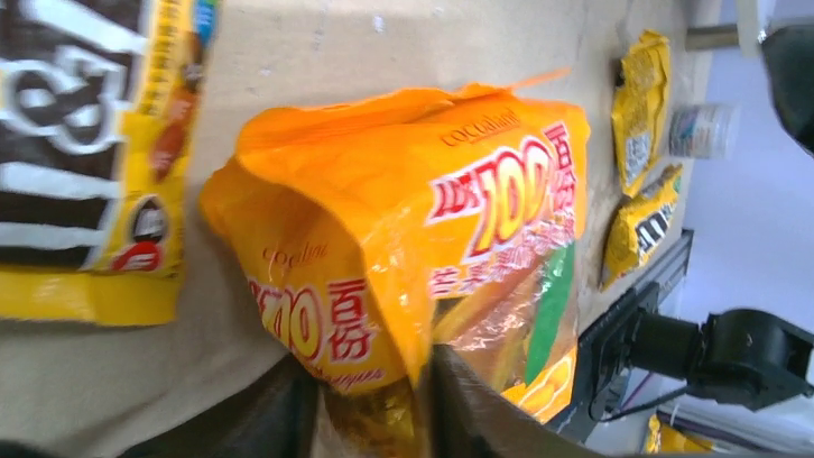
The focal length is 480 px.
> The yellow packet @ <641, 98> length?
12.2 cm
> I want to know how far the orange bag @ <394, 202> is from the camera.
9.8 cm
